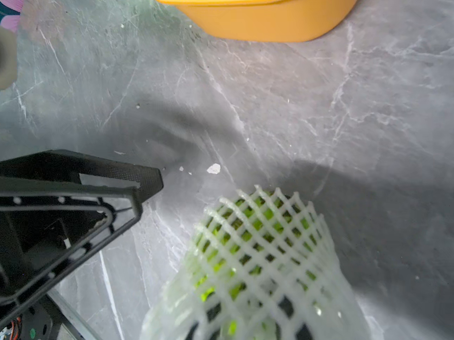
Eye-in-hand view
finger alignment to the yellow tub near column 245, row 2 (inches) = right by 0.0 / up by 4.2
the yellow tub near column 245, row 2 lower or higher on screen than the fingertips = higher
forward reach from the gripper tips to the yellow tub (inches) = 3.7
